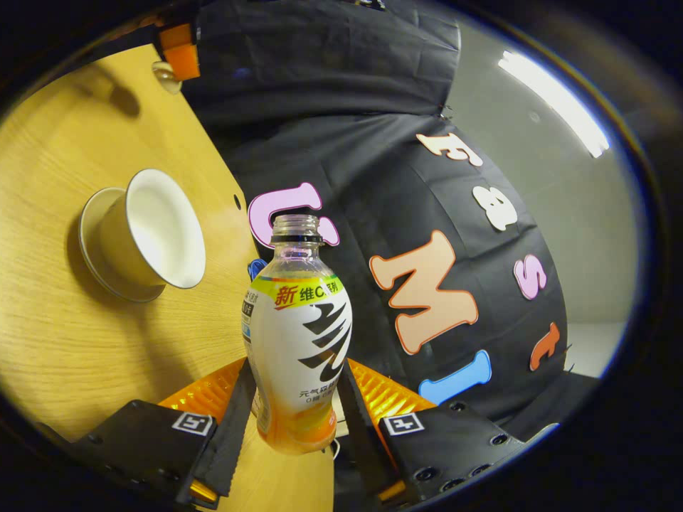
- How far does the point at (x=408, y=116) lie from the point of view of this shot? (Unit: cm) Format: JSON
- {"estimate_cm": 103.9}
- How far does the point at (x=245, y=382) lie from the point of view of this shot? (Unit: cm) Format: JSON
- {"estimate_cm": 10.0}
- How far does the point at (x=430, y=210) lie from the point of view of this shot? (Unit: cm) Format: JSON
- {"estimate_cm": 85.6}
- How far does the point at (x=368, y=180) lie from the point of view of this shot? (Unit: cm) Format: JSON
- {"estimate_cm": 90.0}
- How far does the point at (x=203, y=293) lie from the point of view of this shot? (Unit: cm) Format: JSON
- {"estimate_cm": 28.3}
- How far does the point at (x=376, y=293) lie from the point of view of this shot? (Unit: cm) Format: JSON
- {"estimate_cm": 72.5}
